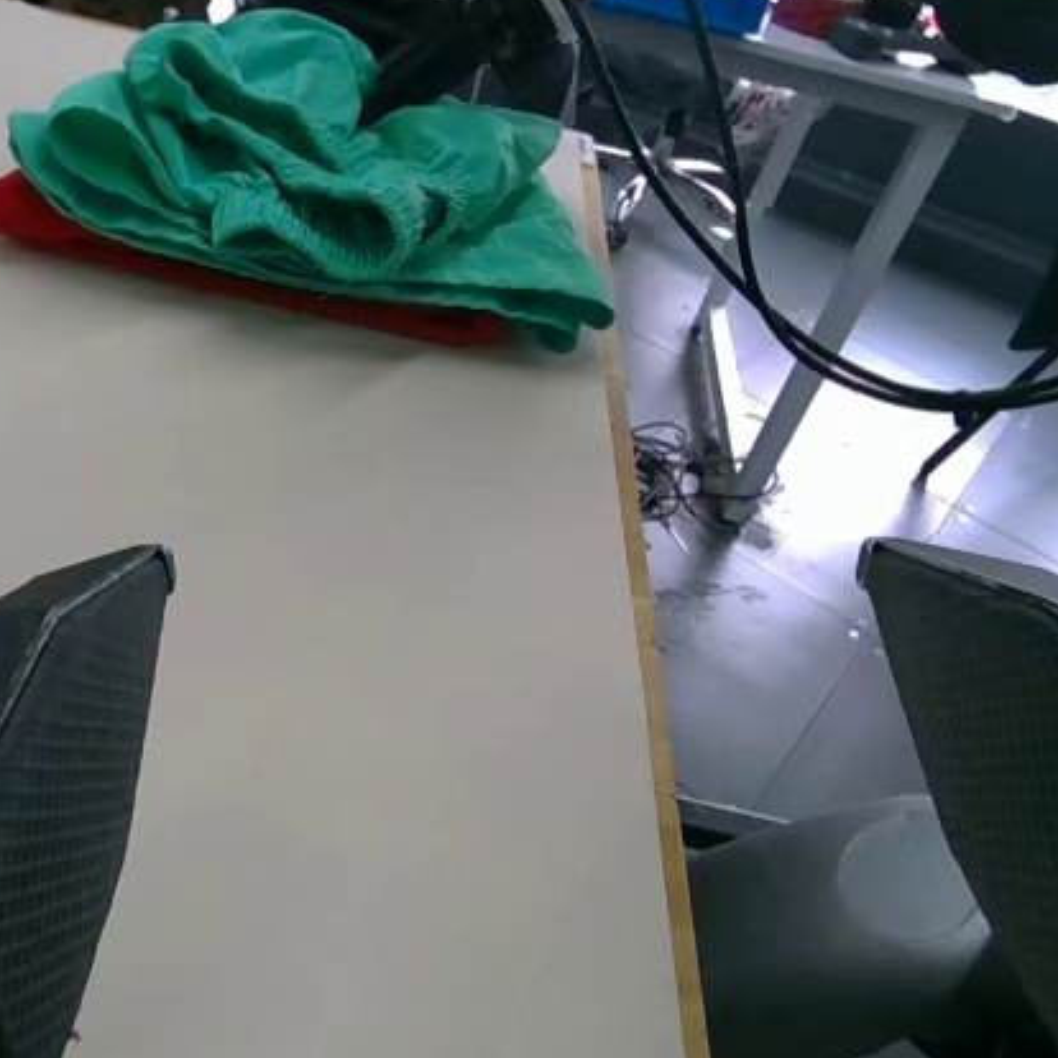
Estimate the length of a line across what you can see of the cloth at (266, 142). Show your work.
Real size ≈ 20.9 cm
Endpoints: (62, 94), (567, 214)
Size in pixels = √((567 - 62)² + (214 - 94)²) = 519 px
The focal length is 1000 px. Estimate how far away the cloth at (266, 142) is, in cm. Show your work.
Distance = focal length × real size / size in pixels = 1000 × 20.9 / 519 = 40.3 cm
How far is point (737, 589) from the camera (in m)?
1.514
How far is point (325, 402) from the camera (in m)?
0.354
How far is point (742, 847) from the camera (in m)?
0.436
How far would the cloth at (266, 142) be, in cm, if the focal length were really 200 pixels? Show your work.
Distance = focal length × real size / size in pixels = 200 × 20.9 / 519 = 8.1 cm
